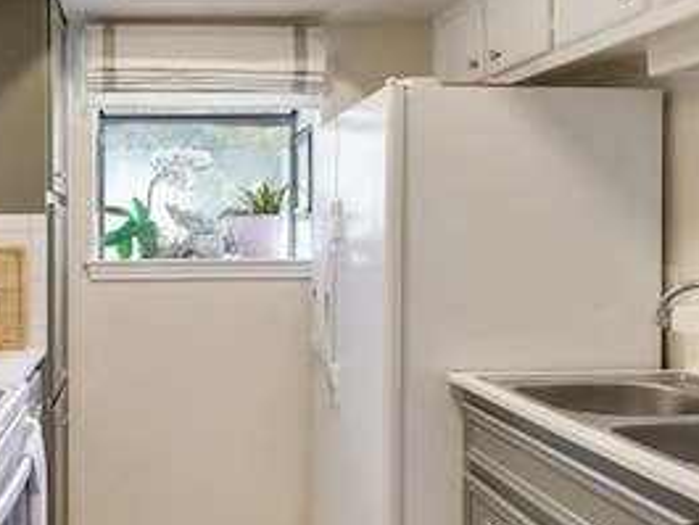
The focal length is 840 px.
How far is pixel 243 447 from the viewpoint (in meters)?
3.32

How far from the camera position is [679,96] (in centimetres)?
259

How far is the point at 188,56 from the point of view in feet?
10.5

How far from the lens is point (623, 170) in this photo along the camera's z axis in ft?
8.30

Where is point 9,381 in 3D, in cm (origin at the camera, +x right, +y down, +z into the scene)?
(-87, 31, 204)

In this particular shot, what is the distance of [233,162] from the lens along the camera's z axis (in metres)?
3.58

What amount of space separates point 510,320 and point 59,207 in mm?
1565

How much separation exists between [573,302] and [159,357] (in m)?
1.55

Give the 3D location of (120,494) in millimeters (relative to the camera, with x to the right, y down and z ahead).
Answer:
(-903, 916, 3202)

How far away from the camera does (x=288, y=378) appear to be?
11.0 feet

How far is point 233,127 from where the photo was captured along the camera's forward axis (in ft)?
11.8

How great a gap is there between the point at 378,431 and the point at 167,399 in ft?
3.60

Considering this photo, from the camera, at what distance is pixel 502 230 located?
2459 mm

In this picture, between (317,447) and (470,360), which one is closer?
(470,360)

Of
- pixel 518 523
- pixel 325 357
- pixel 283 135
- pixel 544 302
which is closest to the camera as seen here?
pixel 518 523

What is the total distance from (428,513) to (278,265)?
1237 mm

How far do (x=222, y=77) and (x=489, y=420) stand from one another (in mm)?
1706

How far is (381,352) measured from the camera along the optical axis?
8.02ft

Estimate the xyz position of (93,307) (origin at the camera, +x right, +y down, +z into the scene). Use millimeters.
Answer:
(-1004, 178, 3174)

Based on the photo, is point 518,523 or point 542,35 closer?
point 518,523

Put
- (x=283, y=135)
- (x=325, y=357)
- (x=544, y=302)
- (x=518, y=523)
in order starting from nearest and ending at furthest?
(x=518, y=523)
(x=544, y=302)
(x=325, y=357)
(x=283, y=135)

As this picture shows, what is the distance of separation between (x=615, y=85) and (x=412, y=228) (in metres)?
0.90
